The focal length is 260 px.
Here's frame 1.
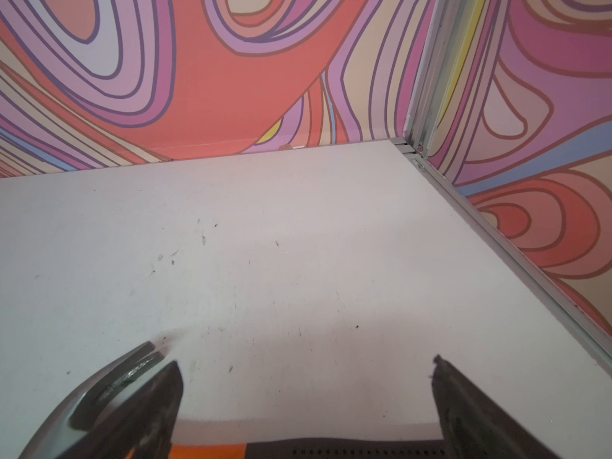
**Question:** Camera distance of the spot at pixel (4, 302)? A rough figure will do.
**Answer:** The spot at pixel (4, 302) sits about 21 cm away.

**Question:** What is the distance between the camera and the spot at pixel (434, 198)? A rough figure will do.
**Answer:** 30 cm or so.

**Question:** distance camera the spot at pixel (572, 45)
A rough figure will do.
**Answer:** Its depth is about 22 cm.

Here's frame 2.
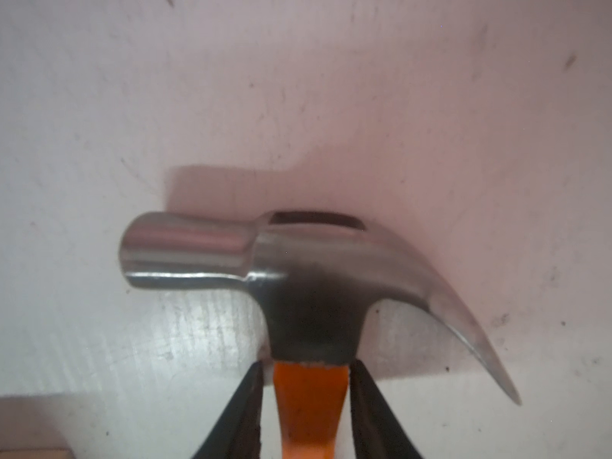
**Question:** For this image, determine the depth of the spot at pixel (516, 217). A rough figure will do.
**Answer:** 8 cm, roughly.

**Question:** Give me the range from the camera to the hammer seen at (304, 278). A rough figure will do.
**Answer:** 7 cm.

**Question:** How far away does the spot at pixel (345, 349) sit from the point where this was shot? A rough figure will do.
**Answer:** 8 cm or so.

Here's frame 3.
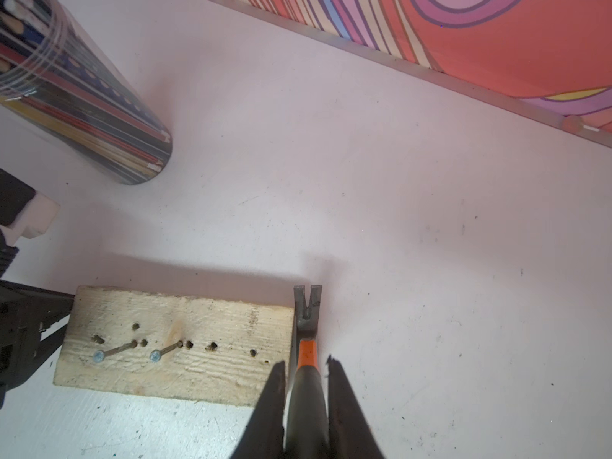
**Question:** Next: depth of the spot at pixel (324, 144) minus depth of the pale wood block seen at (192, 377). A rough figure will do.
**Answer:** Something like 9 cm.

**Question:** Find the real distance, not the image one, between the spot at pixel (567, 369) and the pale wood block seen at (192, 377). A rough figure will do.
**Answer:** Looks like 37 cm.

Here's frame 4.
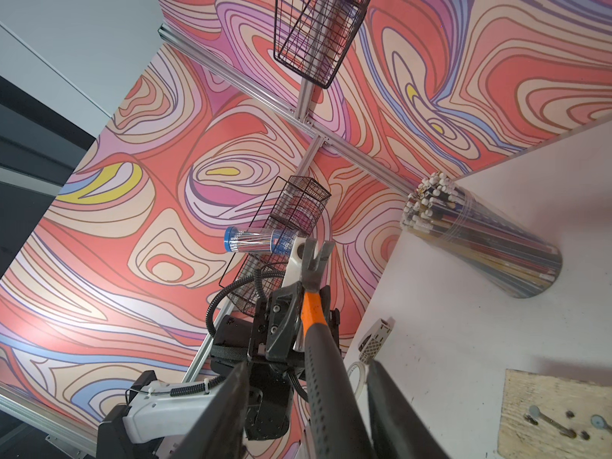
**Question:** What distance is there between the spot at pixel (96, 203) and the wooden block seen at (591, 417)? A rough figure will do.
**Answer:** roughly 95 cm

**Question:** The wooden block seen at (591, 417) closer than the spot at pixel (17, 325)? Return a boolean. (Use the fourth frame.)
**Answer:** True

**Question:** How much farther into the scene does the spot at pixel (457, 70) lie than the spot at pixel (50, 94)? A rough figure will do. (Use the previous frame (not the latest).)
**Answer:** Something like 17 cm.

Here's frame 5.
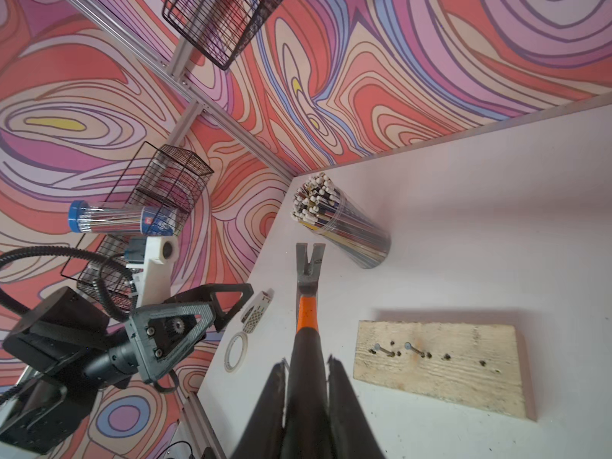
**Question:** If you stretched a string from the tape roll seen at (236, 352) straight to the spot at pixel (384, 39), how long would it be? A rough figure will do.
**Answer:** Roughly 73 cm.

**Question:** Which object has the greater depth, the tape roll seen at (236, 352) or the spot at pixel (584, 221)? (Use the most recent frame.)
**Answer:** the tape roll seen at (236, 352)

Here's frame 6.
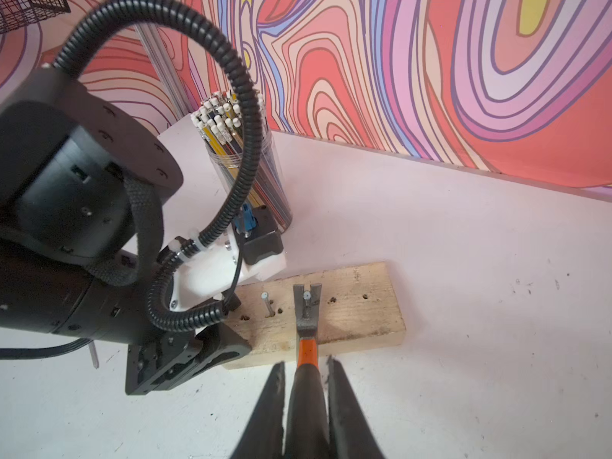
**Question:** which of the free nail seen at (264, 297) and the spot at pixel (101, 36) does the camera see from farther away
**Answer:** The free nail seen at (264, 297) is further away.

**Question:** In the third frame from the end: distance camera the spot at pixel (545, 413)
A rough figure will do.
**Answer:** Depth: 24 cm.

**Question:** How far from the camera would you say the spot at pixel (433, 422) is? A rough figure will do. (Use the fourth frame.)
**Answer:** I'd say 39 cm.

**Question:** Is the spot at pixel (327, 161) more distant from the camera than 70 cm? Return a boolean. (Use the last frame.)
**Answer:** False

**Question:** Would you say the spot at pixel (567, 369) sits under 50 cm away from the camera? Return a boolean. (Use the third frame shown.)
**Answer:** True

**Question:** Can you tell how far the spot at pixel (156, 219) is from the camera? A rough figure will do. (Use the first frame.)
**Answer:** About 28 cm.

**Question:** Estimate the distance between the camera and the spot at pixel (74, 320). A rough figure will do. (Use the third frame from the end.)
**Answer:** It's roughly 67 cm from the lens.

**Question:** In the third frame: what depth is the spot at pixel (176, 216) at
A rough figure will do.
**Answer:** It's roughly 29 cm from the lens.

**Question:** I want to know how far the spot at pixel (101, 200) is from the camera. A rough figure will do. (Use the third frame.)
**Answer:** The depth is 30 cm.

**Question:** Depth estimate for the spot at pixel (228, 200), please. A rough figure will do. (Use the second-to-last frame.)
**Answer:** 82 cm, roughly.

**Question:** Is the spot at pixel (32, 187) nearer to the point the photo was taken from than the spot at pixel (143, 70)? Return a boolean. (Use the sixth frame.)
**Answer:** True

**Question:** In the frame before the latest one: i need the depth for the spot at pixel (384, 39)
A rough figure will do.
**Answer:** About 43 cm.

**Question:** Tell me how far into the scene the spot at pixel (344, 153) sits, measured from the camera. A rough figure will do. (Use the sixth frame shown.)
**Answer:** Approximately 52 cm.

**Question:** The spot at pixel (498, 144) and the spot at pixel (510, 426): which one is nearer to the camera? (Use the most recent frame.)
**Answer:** The spot at pixel (510, 426) sits closer.

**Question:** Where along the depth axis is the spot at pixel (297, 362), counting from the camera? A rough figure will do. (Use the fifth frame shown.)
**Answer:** It's about 9 cm away.

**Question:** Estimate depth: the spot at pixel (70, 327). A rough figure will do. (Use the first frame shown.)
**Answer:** 20 cm or so.

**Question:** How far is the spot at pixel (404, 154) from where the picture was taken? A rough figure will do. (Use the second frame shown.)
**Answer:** Maybe 8 cm.

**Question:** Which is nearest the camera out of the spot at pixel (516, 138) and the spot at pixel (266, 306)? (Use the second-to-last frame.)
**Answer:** Pretty sure it's the spot at pixel (516, 138).

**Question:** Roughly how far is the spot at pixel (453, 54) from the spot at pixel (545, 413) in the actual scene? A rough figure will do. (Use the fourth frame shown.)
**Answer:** Roughly 49 cm.

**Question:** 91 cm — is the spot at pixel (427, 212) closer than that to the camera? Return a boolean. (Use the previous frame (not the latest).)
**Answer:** True

